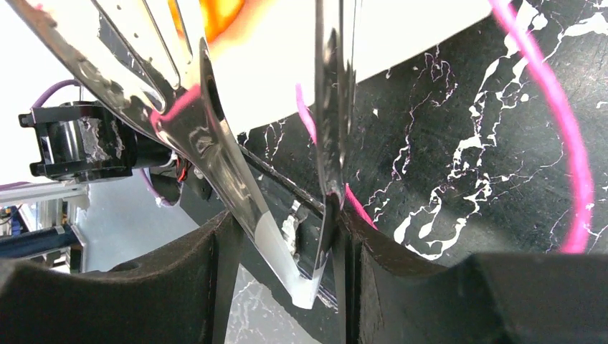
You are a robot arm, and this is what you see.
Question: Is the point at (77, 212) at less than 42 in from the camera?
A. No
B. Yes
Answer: B

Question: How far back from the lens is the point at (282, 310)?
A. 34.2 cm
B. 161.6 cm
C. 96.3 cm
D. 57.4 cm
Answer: A

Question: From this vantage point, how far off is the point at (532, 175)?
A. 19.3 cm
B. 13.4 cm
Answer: A

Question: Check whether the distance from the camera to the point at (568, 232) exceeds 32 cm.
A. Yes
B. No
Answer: B

